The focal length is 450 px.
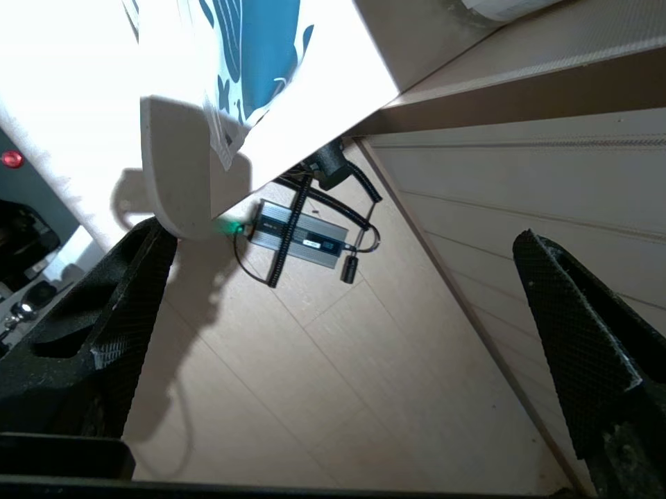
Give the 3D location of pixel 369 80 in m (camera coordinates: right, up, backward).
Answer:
(0.022, 0.105, -0.280)

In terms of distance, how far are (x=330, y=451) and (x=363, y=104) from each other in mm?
1203

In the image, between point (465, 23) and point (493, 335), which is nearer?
point (465, 23)

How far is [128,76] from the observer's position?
0.24 meters

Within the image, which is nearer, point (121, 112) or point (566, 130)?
point (121, 112)

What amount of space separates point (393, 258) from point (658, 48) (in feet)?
3.56

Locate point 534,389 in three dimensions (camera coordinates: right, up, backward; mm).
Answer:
(559, -391, -1277)

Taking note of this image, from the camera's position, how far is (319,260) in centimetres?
110.3

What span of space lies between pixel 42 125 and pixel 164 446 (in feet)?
3.54

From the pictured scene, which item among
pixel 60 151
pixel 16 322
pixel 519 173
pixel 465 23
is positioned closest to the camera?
pixel 60 151

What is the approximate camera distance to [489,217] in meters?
0.80

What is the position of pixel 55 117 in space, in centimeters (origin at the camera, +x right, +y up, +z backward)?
(-14.8, 7.0, -22.9)

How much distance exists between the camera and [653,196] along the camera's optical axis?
1.570 ft

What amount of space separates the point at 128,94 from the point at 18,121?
59 millimetres

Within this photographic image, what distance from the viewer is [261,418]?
3.900 feet

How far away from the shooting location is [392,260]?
1204 millimetres

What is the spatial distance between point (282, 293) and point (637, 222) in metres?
0.78

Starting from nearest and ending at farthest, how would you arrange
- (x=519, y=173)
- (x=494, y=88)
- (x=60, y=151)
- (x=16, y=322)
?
(x=494, y=88) → (x=60, y=151) → (x=16, y=322) → (x=519, y=173)

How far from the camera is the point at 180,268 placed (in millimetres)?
1042

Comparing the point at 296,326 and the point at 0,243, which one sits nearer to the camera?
the point at 0,243

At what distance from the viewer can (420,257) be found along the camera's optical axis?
123.1 centimetres

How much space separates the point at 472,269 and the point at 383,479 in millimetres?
747

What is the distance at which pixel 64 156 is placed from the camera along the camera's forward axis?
0.24 metres
